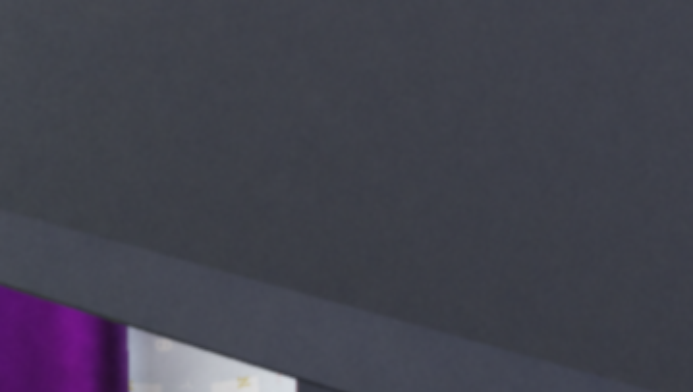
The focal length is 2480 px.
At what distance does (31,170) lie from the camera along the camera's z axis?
34.3cm

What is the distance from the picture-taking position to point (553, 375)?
0.901 feet

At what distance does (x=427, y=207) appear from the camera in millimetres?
285

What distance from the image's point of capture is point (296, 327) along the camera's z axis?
306 millimetres

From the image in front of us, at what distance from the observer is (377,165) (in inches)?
11.42

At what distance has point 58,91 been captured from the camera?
335mm

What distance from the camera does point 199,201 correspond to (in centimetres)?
31.6

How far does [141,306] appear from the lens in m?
0.329
